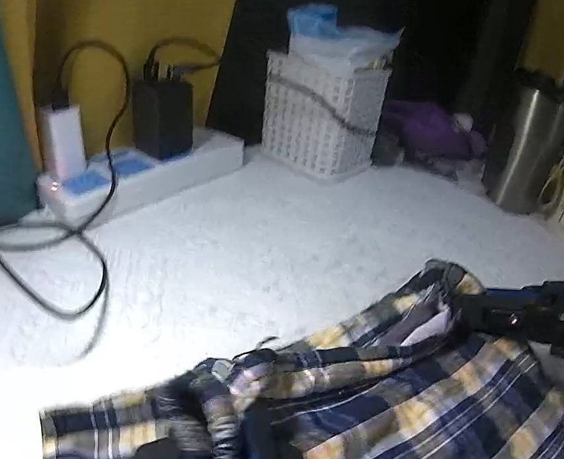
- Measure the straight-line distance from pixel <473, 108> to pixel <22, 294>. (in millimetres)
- around 825 millimetres
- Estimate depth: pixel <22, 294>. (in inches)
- around 8.7 inches
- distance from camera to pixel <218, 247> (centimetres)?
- around 29.2 centimetres
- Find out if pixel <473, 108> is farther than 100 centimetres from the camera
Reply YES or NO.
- NO
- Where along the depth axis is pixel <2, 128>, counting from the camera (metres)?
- around 0.226 metres
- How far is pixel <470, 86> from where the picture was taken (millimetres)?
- around 728 millimetres
